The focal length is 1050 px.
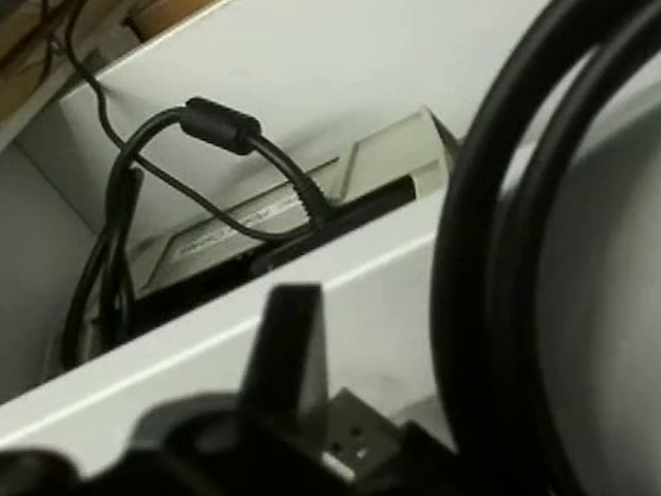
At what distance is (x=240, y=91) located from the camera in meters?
0.550

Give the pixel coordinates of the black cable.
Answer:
(488, 254)

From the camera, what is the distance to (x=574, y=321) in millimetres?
220

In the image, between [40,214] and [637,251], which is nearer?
[637,251]

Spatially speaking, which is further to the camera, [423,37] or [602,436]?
[423,37]

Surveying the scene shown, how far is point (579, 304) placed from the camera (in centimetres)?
21.8

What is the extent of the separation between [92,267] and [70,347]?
44 mm

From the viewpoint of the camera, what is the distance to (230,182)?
55.3 centimetres

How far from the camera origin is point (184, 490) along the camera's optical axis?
10.8cm

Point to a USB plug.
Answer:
(359, 433)

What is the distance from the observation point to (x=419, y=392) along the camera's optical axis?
0.227 metres

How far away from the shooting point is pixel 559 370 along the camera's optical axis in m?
0.226

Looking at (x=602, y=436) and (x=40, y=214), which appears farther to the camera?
(x=40, y=214)

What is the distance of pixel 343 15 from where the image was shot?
52.1 cm

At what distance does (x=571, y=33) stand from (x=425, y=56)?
357 mm

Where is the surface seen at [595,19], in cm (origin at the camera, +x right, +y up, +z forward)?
(4.4, 3.8, 17.2)

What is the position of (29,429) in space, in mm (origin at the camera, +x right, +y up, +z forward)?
(-68, -42, 251)

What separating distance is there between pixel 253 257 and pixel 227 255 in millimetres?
14

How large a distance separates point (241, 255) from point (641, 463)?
0.962 feet
